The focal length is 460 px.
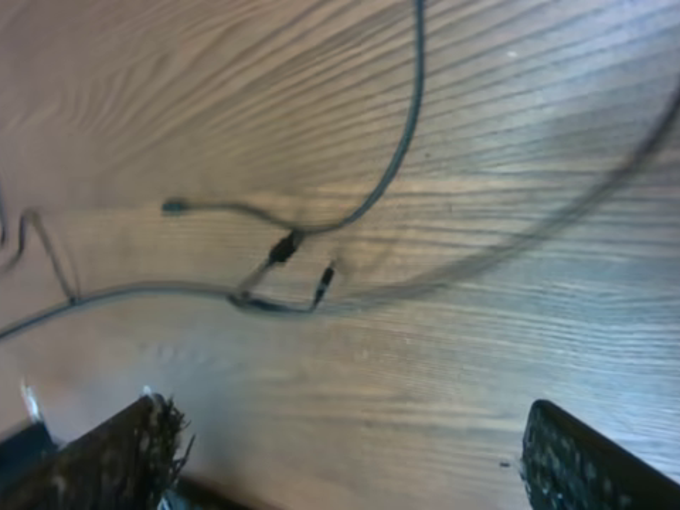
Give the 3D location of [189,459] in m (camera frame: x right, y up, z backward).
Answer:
(-0.193, -0.262, -0.594)

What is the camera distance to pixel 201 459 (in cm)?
57.4

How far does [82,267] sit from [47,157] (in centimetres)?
13.4

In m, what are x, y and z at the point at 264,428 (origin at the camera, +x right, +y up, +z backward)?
(-0.077, -0.177, -0.472)

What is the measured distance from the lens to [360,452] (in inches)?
15.73

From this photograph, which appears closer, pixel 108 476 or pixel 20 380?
pixel 108 476

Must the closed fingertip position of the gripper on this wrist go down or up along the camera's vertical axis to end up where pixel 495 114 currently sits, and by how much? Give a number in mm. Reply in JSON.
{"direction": "up", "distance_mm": 110}

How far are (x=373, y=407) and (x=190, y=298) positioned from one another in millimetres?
215

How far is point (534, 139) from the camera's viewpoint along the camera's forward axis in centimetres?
23.4

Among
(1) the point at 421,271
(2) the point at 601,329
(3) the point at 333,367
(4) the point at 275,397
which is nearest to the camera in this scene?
(2) the point at 601,329

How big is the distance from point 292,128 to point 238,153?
0.197 ft

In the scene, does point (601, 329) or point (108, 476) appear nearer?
point (108, 476)

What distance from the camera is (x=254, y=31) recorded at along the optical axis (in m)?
0.312

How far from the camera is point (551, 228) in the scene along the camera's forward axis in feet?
0.803

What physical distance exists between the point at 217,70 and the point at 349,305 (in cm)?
20.0

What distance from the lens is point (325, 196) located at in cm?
32.5

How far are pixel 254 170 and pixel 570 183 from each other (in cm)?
22.4

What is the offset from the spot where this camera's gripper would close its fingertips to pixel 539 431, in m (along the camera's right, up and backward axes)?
(0.035, 0.000, 0.008)

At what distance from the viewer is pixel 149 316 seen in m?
0.524

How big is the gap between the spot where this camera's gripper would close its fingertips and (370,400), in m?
0.287

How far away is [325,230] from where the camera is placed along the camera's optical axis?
0.336 metres

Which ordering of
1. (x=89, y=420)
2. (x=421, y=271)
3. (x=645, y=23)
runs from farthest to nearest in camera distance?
(x=89, y=420) → (x=421, y=271) → (x=645, y=23)

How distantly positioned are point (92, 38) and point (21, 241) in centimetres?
37.7

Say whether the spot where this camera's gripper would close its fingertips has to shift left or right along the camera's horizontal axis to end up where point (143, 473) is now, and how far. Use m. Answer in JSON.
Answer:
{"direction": "left", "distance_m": 0.039}

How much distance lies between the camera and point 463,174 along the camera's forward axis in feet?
0.861

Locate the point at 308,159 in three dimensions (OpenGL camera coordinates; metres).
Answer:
(-0.022, 0.067, -0.322)

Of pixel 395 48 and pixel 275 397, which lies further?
pixel 275 397
